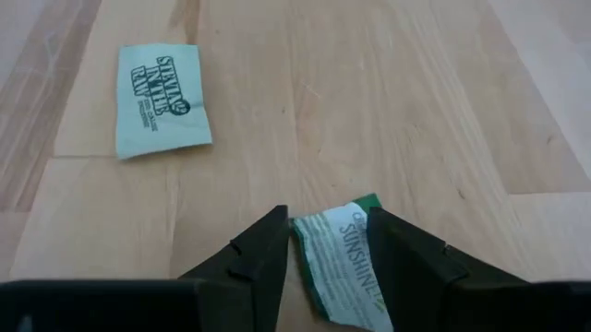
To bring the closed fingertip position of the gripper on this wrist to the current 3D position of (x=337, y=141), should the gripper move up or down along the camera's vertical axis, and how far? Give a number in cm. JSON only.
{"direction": "up", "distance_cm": 2.9}

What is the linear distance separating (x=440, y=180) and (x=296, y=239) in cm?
6.0

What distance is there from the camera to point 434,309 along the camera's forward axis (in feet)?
0.207

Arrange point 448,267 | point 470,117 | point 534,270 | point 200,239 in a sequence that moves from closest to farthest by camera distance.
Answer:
point 448,267
point 200,239
point 534,270
point 470,117

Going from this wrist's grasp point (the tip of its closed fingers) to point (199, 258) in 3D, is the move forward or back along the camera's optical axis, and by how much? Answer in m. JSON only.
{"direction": "back", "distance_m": 0.024}

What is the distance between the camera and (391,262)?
0.083 metres

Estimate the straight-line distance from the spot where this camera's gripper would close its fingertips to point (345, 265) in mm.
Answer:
17

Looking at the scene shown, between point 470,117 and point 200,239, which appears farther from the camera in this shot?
point 470,117

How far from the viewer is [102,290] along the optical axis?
0.035 m

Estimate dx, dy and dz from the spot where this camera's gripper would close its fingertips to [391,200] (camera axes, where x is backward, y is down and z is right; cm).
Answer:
(-0.1, -0.6, 2.4)

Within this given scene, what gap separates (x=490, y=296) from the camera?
4.7cm

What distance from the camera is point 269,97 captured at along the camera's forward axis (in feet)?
0.405

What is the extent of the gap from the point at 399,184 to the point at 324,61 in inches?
2.54

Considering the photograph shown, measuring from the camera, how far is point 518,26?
0.550 ft

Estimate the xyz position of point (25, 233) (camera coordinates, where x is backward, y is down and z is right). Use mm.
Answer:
(-79, 18, -73)

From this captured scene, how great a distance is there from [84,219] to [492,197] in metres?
0.142

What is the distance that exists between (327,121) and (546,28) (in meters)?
0.155

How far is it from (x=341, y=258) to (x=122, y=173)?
0.076 meters

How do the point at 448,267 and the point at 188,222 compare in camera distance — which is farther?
the point at 188,222

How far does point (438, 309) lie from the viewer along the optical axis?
62mm

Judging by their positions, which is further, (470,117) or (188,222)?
(470,117)

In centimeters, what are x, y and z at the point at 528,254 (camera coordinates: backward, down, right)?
(-11.1, 3.2, 8.7)

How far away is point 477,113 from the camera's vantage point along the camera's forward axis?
13.4cm

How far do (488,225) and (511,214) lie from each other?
0.013 metres

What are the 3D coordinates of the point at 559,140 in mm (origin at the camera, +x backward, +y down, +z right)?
(-139, -13, 123)

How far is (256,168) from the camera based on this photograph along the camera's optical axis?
10.9 centimetres

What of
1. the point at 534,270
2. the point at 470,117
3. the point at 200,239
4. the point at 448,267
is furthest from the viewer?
the point at 470,117
